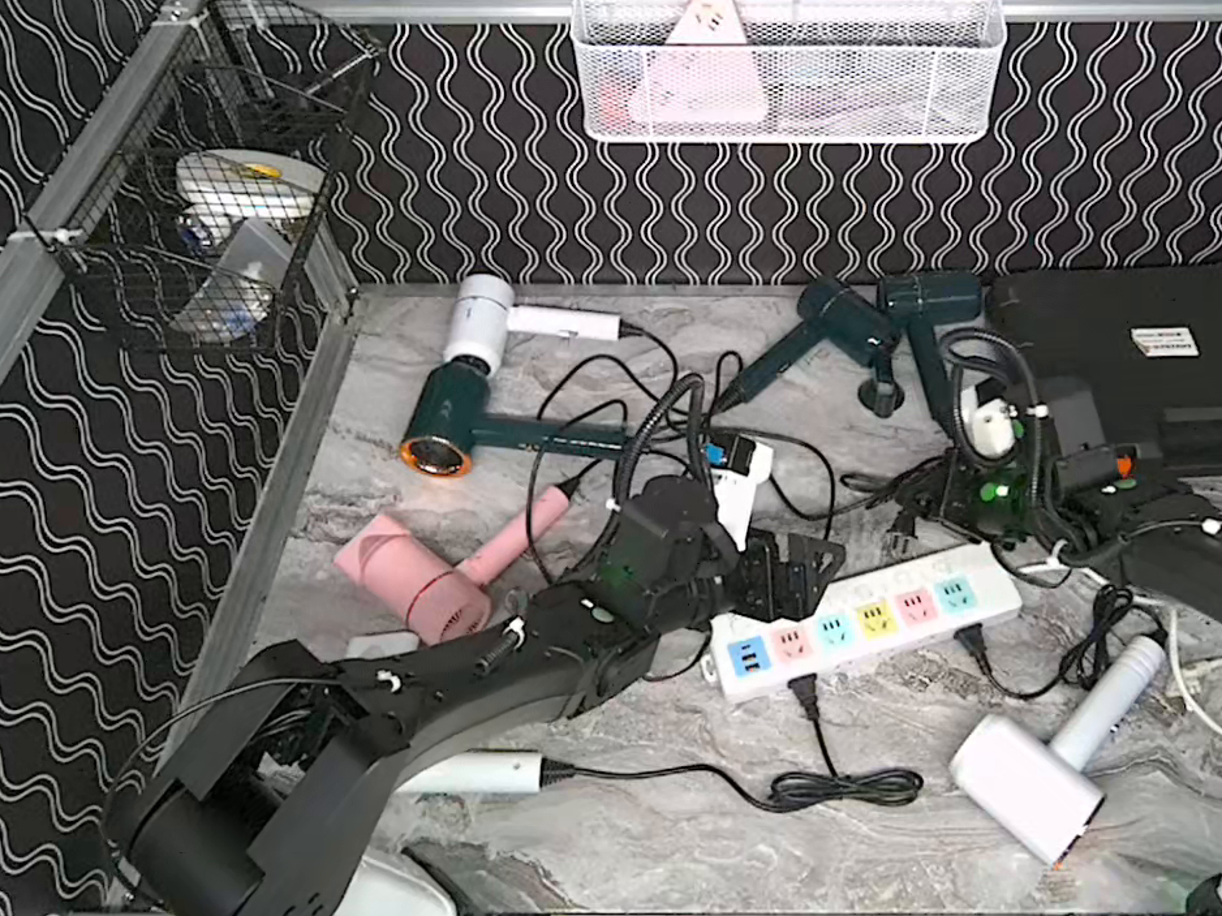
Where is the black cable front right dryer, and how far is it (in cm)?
(1089, 654), 92.3 cm
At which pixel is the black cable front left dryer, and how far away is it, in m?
(839, 783), 0.836 m
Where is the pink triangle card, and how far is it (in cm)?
(705, 68), 93.3 cm
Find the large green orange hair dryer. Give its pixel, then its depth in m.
(451, 416), 1.053 m
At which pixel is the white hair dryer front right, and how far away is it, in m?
(1032, 787), 0.812 m
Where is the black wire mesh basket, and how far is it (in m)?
(203, 213), 0.833 m
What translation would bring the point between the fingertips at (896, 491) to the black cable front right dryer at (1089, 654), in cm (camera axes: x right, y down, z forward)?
18.4, 15.5, 0.5
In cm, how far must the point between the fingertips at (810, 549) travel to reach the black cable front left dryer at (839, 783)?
20.1
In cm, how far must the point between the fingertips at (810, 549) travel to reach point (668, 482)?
20.4
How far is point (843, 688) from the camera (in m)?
0.914
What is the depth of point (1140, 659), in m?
0.897
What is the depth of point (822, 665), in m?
0.905
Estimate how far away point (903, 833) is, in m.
0.833
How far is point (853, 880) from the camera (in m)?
0.808
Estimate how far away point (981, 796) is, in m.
0.808
